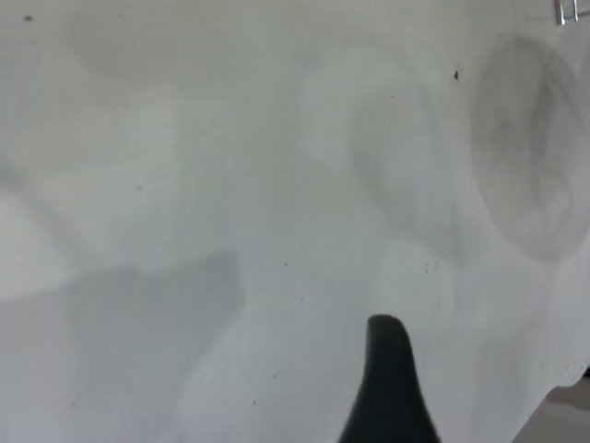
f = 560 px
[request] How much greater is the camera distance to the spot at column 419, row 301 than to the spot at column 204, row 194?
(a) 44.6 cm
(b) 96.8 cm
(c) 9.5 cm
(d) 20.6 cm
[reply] c
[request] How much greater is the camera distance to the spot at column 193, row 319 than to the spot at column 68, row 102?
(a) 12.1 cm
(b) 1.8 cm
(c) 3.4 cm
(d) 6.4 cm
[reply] c
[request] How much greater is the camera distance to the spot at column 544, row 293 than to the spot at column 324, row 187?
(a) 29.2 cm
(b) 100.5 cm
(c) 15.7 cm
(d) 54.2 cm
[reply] c
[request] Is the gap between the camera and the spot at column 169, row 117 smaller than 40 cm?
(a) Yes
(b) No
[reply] a
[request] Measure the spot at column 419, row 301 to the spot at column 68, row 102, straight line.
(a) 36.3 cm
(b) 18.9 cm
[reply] b
